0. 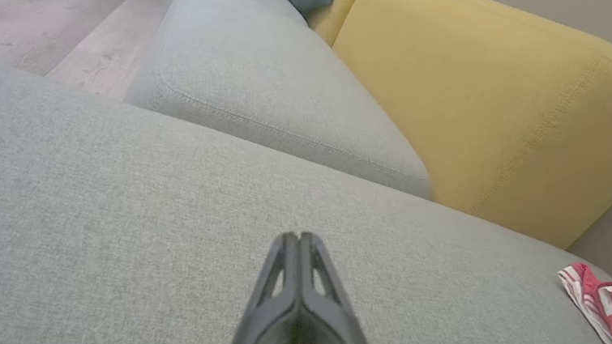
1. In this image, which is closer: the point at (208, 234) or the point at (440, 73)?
point at (208, 234)
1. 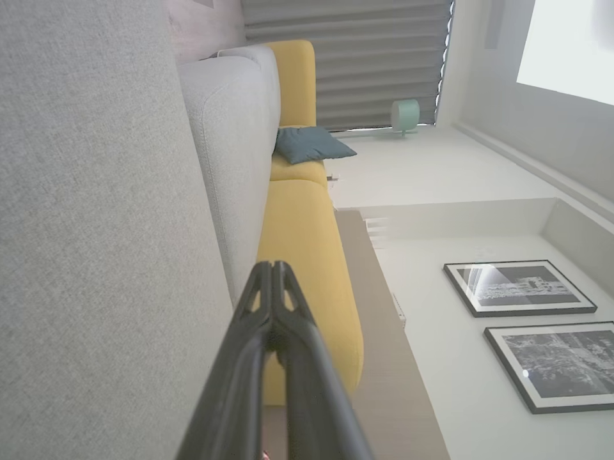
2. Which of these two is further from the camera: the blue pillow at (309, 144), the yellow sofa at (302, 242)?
blue pillow
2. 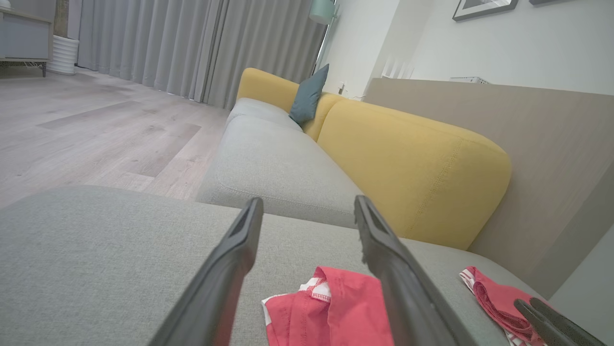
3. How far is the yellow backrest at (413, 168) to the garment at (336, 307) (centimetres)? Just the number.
62.1
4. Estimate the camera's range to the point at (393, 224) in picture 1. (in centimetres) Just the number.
217.5
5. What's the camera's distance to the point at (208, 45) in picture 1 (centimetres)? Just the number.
181.2
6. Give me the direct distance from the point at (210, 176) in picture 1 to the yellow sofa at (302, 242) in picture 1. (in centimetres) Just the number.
63.1
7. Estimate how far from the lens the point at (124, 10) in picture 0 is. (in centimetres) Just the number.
194.0
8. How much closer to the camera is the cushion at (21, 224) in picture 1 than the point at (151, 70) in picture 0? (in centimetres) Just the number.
50.1
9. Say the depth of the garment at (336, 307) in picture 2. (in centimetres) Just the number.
23.6
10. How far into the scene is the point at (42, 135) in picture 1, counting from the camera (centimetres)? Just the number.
14.3
